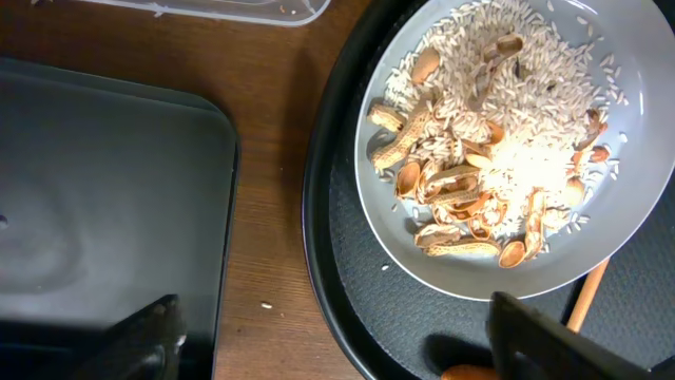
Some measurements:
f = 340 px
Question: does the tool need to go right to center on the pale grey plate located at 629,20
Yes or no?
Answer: Yes

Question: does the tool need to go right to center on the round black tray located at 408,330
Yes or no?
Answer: Yes

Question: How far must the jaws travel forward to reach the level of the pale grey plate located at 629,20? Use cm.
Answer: Around 13.1 cm

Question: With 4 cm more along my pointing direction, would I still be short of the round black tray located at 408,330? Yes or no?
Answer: Yes

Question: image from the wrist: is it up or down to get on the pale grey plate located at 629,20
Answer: Up

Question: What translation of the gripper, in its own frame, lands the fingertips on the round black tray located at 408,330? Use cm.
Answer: 5.0 cm right, then 12.0 cm down, then 10.0 cm forward

